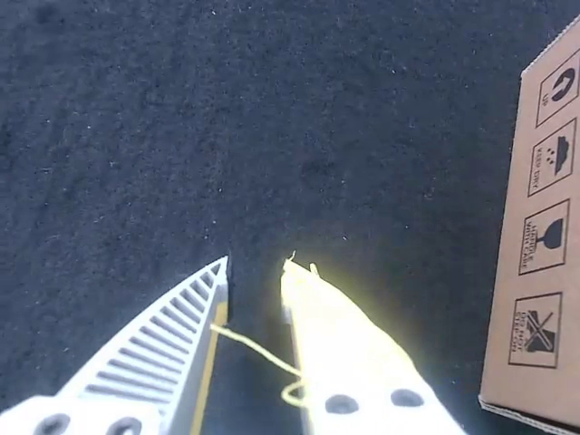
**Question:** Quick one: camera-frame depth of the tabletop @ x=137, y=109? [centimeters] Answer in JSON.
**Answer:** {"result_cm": 16.7}

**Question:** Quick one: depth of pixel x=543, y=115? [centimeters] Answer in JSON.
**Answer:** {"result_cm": 15.4}

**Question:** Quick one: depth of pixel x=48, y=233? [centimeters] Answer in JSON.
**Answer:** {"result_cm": 15.1}

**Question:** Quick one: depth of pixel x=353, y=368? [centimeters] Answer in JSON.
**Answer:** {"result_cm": 8.6}

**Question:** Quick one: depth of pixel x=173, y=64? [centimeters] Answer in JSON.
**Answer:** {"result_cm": 17.4}

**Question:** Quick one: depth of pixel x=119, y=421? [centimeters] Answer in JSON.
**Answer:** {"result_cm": 6.8}

